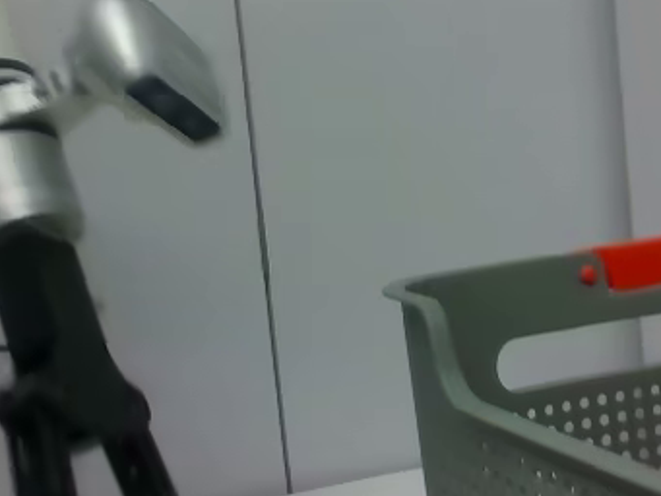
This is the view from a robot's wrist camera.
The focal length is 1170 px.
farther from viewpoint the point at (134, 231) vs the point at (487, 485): point at (134, 231)
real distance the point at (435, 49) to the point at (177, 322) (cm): 28.6
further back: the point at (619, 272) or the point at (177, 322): point at (177, 322)
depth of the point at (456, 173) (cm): 91.8
